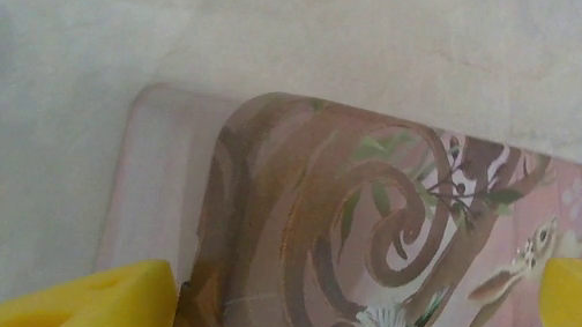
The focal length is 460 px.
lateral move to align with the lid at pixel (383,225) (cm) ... right 0.6
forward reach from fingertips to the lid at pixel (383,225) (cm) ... 1.4
